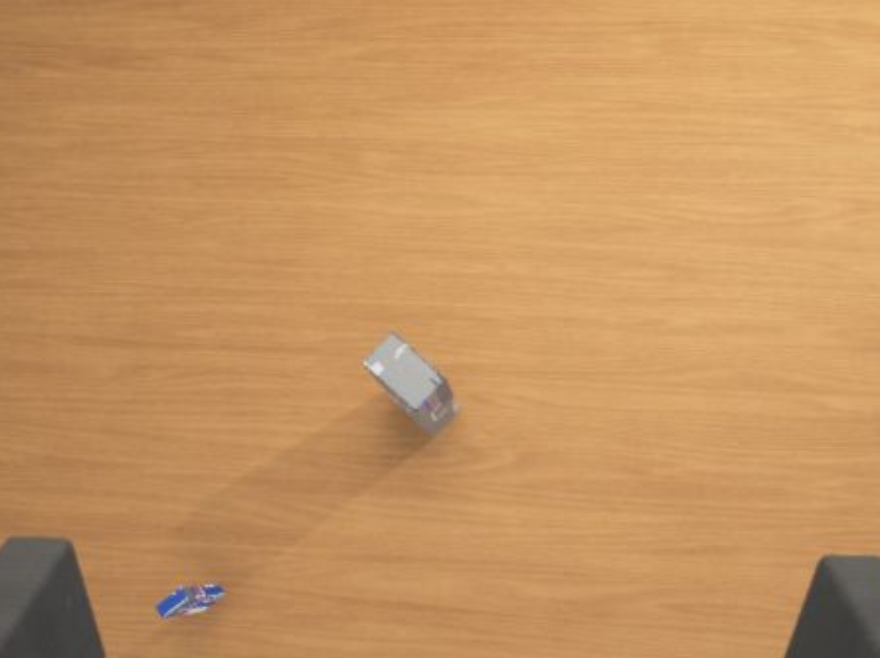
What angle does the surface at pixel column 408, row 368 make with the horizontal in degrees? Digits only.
0
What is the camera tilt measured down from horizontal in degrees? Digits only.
72
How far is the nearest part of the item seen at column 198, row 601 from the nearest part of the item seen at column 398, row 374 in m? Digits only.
0.186
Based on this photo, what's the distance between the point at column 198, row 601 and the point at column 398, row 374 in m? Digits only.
0.215
